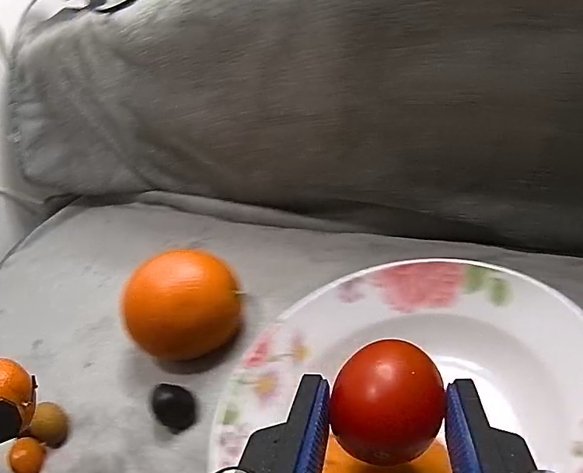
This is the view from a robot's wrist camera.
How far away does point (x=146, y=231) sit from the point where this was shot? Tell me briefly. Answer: It's about 0.426 m away.
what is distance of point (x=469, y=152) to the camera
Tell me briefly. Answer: Maybe 0.248 m.
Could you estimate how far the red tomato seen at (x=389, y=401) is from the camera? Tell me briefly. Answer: The depth is 0.106 m.
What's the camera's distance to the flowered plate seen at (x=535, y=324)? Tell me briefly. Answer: Maybe 0.198 m.
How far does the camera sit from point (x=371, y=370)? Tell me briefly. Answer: Depth: 0.113 m.
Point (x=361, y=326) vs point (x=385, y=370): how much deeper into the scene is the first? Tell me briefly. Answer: Point (x=361, y=326) sits 0.129 m further back.
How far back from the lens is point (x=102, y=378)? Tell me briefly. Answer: Around 0.303 m.
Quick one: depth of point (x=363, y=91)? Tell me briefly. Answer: Around 0.252 m.
